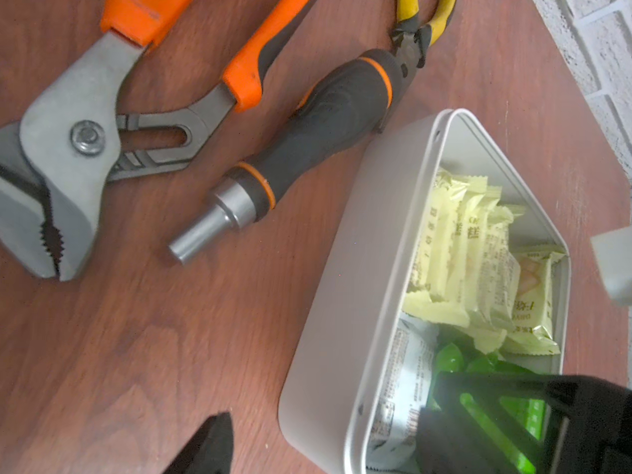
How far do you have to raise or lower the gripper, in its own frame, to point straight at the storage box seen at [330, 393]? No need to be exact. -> down 4 centimetres
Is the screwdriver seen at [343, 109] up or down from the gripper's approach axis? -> up
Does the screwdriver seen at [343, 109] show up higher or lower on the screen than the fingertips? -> higher
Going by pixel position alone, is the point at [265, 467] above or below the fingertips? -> below
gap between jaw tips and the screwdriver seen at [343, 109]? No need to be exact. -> 13 centimetres
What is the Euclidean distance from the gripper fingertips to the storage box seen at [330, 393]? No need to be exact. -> 5 centimetres
